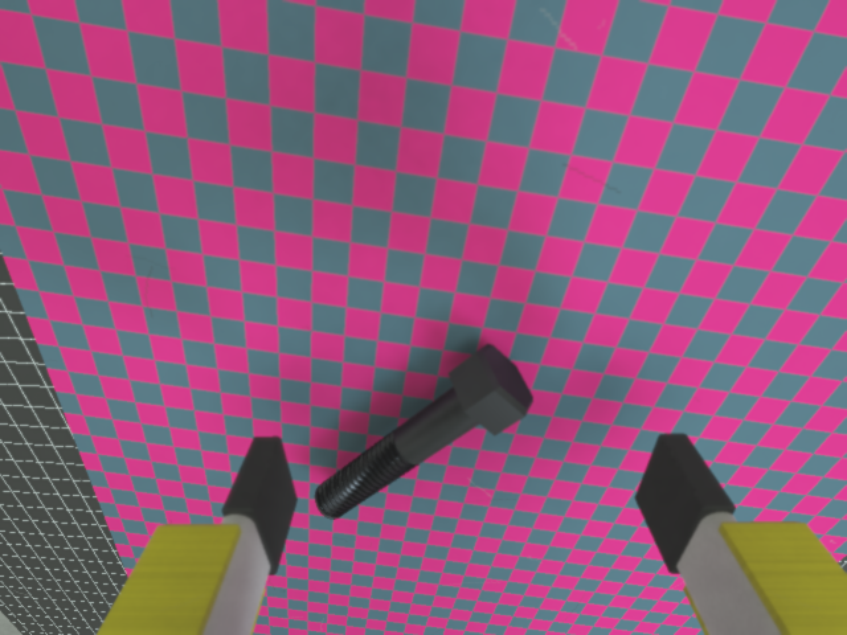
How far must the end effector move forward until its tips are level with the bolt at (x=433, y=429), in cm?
It's 2.6 cm.
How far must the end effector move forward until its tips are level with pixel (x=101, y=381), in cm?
It's 5.1 cm.
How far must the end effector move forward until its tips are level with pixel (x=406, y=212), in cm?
It's 4.7 cm.
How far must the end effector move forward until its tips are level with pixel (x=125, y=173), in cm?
It's 5.1 cm.
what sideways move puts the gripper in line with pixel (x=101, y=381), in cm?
Looks like 13.7 cm to the left.
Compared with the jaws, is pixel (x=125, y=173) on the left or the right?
Hmm, left.
